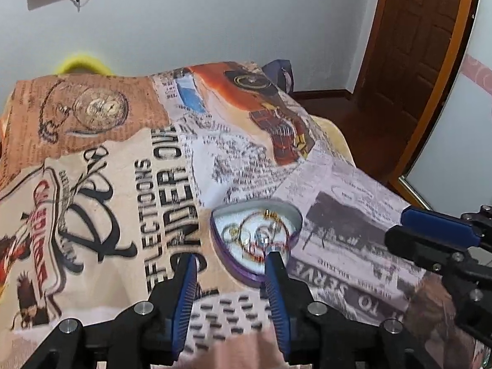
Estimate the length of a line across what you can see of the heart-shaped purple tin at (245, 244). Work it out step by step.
True size: about 9.1 cm
Endpoints: (216, 251), (300, 232)
Apparent size = sqrt((300 - 216)^2 + (251 - 232)^2) = 86 px
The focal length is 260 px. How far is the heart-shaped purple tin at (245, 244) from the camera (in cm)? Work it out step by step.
Distance = focal length * true size / apparent size = 260 * 9.1 / 86 = 27.5 cm
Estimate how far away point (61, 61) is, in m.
0.948
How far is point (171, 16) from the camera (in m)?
1.065
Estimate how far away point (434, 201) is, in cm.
99.5
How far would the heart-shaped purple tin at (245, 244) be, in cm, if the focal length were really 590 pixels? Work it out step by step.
Distance = focal length * true size / apparent size = 590 * 9.1 / 86 = 62.4 cm
